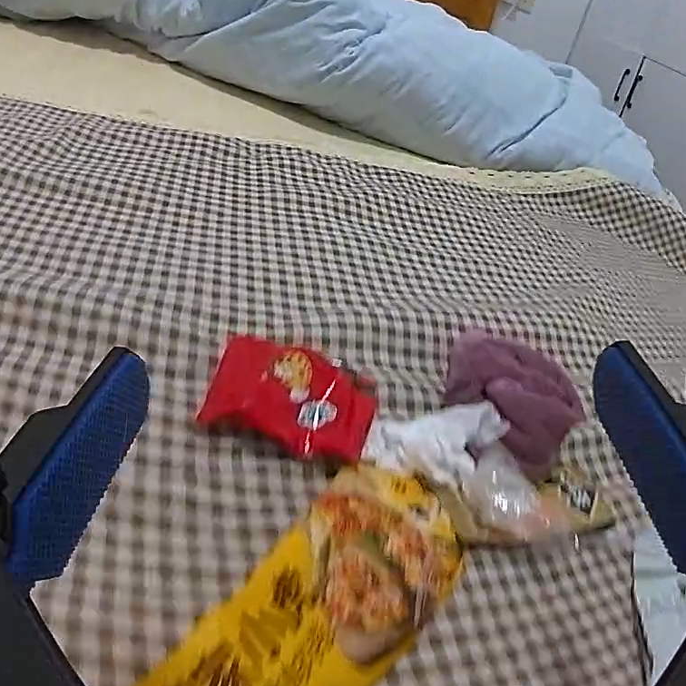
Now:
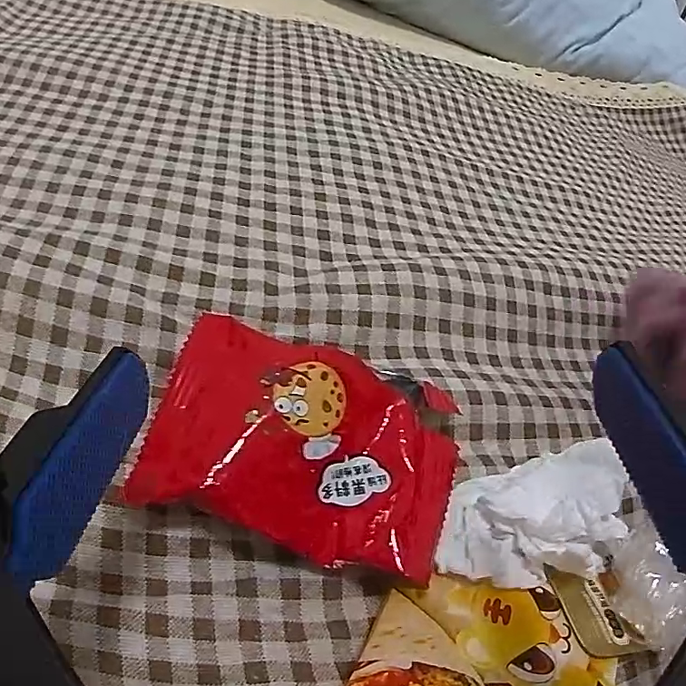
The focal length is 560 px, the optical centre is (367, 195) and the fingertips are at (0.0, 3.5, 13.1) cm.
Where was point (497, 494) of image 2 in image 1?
[392, 427]
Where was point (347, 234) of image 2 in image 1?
[316, 295]
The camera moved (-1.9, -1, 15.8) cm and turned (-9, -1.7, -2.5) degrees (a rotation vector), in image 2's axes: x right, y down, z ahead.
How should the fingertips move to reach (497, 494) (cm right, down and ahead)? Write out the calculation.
In image 1: (392, 427)
Lens distortion: too large to triangulate
Estimated depth ≈ 15.5 cm
Right of the camera ≈ 4.1 cm
Down from the camera ≈ 9.4 cm
From the fingertips = (right, down, depth) − fingertips = (4.1, 9.4, 15.5) − (0.0, 3.5, 13.1) = (4.1, 5.9, 2.4) cm
Would closing now pinch that exact spot? no
